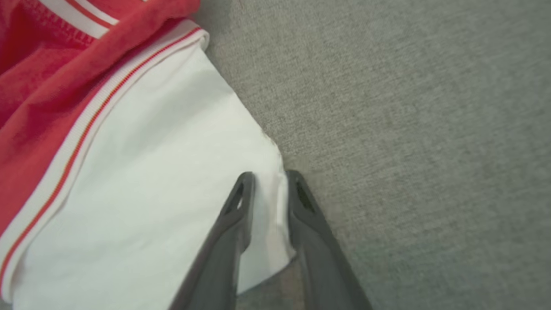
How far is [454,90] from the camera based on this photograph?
0.313 ft

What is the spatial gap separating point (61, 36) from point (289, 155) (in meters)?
0.150

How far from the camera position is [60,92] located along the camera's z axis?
4.38 inches

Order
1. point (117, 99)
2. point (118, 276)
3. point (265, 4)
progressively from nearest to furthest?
point (118, 276), point (117, 99), point (265, 4)

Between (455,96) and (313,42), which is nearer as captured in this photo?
(455,96)

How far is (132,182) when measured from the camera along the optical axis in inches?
4.05

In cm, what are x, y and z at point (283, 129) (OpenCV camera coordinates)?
(0.4, -1.1, 10.4)

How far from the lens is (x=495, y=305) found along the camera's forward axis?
0.074 m

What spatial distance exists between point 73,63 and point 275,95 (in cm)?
9.9

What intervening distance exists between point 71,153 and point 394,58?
0.153m

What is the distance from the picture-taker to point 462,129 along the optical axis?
9.1cm

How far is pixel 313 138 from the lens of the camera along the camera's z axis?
0.100 m

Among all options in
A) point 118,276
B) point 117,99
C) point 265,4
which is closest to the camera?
point 118,276

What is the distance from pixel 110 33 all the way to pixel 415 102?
138 mm

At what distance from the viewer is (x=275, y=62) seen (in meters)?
0.117

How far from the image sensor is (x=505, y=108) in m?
0.090

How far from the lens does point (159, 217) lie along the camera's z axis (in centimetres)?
9.6

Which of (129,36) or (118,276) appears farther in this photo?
(129,36)

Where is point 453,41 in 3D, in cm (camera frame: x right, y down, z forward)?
(7.3, -4.6, 10.2)

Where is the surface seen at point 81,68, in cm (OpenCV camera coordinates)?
(-9.4, -4.2, 11.1)

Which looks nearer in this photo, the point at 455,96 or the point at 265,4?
the point at 455,96

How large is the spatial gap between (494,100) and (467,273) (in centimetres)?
6.2

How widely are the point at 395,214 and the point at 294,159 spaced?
4.1 centimetres
